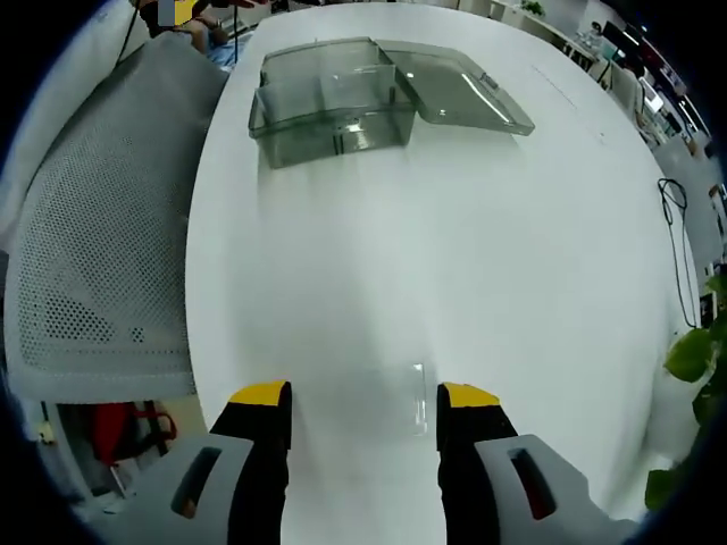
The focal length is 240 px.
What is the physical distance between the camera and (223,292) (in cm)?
14.0

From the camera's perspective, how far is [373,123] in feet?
0.443

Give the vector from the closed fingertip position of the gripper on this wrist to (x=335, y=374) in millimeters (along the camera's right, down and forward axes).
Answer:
(-20, -8, 3)

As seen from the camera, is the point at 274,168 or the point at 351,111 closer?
the point at 351,111

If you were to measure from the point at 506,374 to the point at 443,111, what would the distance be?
0.179 metres

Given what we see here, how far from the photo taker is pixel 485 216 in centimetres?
15.2

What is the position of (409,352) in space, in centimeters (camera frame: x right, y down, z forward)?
(2.6, 4.2, 13.1)

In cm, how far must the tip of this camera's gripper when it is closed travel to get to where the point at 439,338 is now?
4.8

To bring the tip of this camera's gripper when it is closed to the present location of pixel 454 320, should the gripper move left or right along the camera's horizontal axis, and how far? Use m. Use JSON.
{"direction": "right", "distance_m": 0.050}

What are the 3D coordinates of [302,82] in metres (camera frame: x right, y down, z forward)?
(-0.064, -0.203, 0.182)

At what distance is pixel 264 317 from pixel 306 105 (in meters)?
0.198

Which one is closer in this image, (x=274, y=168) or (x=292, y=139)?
(x=292, y=139)

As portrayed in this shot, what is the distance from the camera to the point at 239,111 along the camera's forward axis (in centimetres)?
18.9

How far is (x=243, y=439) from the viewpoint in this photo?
5.8 centimetres

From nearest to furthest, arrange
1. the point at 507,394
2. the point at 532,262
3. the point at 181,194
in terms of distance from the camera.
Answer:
the point at 507,394
the point at 532,262
the point at 181,194

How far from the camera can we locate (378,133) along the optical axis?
0.147m

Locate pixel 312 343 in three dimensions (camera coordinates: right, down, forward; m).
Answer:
(-0.029, 0.037, 0.132)

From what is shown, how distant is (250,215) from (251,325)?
0.254ft

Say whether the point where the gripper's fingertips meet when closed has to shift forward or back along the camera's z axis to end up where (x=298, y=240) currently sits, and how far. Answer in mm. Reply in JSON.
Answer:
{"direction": "forward", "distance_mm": 23}

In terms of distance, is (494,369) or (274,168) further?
(274,168)

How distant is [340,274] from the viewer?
0.142 m

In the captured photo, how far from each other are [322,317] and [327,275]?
25 millimetres

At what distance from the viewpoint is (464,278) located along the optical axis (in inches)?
5.54

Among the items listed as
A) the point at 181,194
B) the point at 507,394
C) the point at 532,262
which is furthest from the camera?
the point at 181,194

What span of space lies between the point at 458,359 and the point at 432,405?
0.104 ft

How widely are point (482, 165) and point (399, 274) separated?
12.0 centimetres

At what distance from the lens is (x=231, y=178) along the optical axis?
0.537 feet
